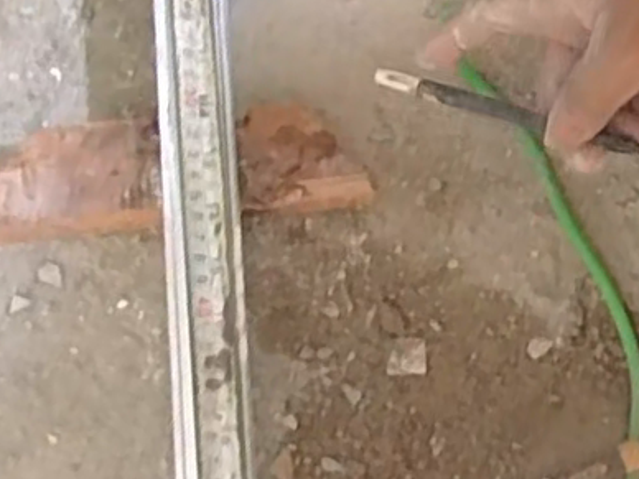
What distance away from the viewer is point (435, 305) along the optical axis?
1.639ft

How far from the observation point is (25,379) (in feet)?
1.605

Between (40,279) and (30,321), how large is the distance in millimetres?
22

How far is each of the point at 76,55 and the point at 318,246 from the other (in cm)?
17.0

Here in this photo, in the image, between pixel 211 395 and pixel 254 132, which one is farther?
pixel 254 132

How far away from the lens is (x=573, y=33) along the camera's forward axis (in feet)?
1.415

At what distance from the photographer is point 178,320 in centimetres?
44.3

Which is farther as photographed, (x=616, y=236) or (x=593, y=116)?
(x=616, y=236)

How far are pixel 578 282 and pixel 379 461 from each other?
137 millimetres

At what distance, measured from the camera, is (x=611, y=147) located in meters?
0.425

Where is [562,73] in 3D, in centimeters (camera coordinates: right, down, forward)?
(11.2, -7.6, 44.7)

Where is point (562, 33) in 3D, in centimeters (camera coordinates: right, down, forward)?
(10.8, -9.2, 43.4)

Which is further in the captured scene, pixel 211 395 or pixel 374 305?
pixel 374 305

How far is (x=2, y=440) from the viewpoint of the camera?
48.0 cm

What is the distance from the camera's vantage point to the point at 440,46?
454mm

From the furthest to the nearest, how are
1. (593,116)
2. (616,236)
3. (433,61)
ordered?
(616,236) > (433,61) > (593,116)

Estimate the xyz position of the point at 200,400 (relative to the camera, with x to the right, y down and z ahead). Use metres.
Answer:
(-0.053, 0.072, 0.436)

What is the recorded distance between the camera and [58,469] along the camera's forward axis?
477mm

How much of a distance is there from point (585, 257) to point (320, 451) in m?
0.168

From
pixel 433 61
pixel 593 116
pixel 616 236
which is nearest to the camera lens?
pixel 593 116

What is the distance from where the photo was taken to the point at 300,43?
0.537m

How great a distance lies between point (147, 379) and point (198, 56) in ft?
0.529

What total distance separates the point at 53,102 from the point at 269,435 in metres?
0.211
